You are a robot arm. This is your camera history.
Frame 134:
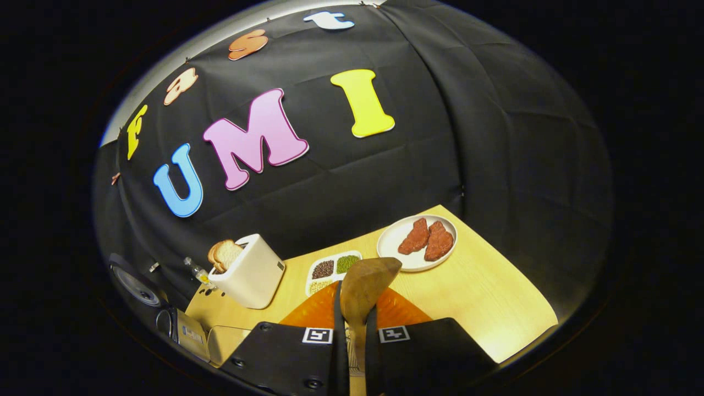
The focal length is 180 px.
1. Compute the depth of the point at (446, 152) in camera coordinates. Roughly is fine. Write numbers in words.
Sixty-four centimetres
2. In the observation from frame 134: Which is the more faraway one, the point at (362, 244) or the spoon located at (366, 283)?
The point at (362, 244)
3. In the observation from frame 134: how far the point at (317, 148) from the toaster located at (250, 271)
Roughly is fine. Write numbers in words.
Forty-seven centimetres
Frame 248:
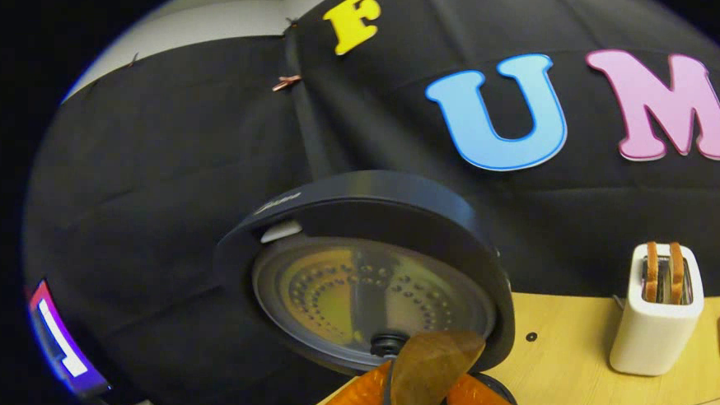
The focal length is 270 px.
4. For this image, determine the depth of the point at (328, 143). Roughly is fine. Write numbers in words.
Eighty-five centimetres
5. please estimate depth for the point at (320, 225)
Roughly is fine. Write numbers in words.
Fourteen centimetres
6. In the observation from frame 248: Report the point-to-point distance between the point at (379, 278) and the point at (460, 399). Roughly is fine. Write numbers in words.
Eleven centimetres
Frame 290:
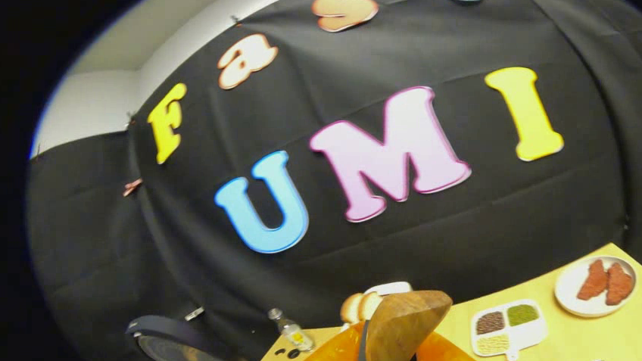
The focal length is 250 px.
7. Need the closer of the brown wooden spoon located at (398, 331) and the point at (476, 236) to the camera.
The brown wooden spoon located at (398, 331)
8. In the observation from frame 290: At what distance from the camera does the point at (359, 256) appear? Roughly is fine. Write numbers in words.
Sixty-five centimetres
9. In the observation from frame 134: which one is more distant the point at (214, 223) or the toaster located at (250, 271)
The point at (214, 223)
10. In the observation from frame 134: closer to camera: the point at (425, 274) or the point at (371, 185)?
The point at (425, 274)
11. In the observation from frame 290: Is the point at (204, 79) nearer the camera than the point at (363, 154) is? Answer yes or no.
No
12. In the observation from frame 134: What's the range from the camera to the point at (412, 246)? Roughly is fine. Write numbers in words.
Thirty-nine centimetres
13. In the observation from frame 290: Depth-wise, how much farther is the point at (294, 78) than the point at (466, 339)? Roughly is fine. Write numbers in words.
Thirty-four centimetres
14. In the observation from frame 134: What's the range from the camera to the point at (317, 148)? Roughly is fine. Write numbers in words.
Fifty-six centimetres
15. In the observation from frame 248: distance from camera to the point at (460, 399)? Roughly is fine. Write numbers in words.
Seven centimetres
